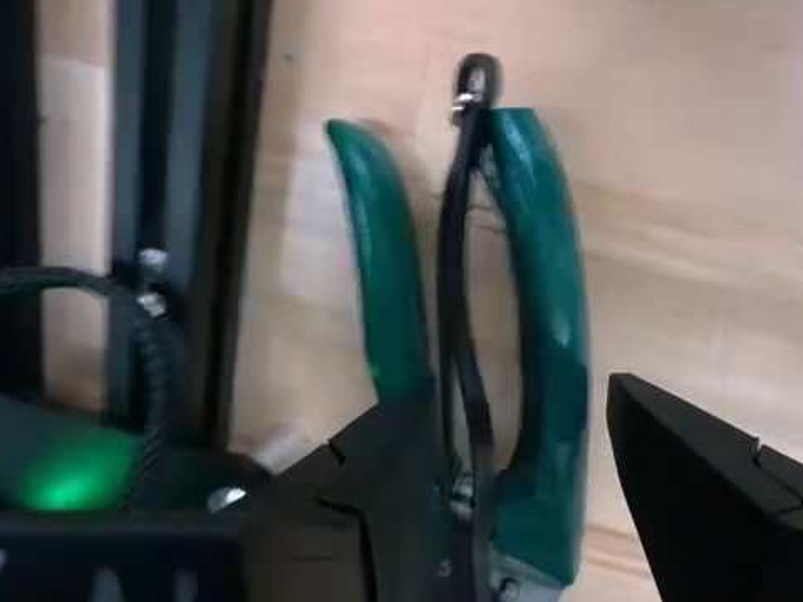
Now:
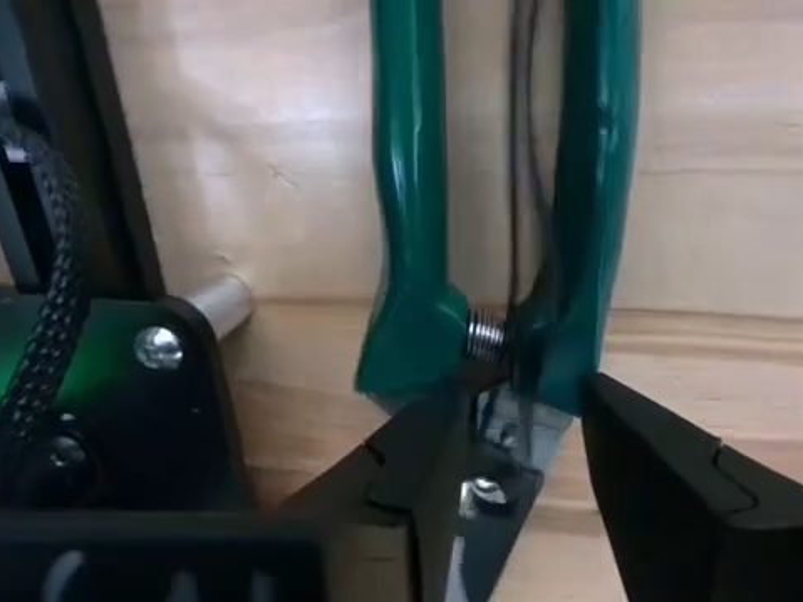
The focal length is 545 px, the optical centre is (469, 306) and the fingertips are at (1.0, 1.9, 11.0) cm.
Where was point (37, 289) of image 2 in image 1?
[126, 421]
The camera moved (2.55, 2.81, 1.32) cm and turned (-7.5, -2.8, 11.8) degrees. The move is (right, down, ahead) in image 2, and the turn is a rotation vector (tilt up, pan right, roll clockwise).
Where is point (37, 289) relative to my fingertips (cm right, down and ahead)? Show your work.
In image 1: (126, 421)
Lens distortion: small
Corrected for the turn = (126, 421) rotated by (7.5, 2.8, -11.8) degrees = (192, 407)
Parallax in x = 192 - 37 = 155 px
Pixels from centre = 192 - 469 = -277 px
Depth = (focal length · move right - pixels from centre · move ahead) / parallax = (545 · 2.55 - (-277) · 1.32) / 155 = (1389.75 - (-365.64)) / 155 = 1755.39 / 155 = 11.3 cm
Right of the camera ≈ -9.1 cm
Down from the camera ≈ -0.4 cm
From the fingertips = (right, down, depth) - fingertips = (-9.1, -0.4, 11.3) - (1.0, 1.9, 11.0) = (-10.1, -2.3, 0.3) cm
Between the fingers? no
